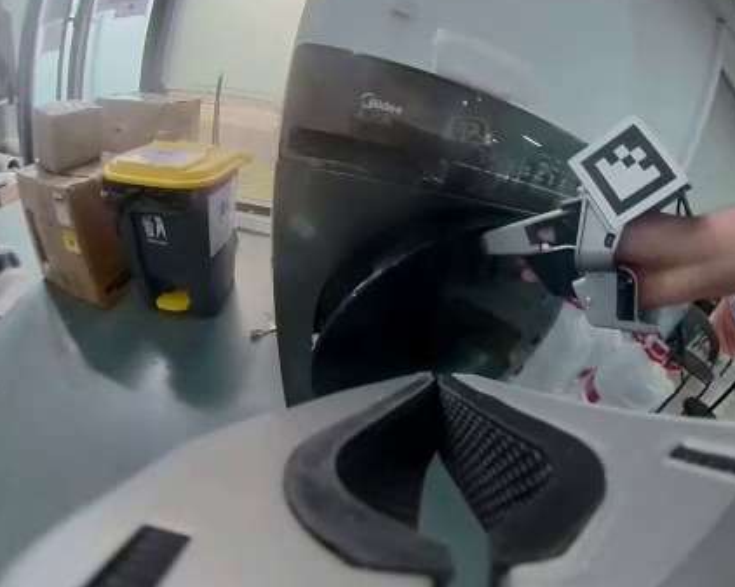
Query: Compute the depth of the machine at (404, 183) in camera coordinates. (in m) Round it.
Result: Roughly 0.31 metres.
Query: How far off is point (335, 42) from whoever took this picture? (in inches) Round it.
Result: Roughly 31 inches.
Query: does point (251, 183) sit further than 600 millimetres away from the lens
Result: Yes.
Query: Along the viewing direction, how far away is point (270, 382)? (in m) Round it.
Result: Roughly 0.86 metres.
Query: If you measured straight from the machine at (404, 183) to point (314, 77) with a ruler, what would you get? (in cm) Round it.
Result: Roughly 16 centimetres.
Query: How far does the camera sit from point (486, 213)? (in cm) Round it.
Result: Roughly 34 centimetres.
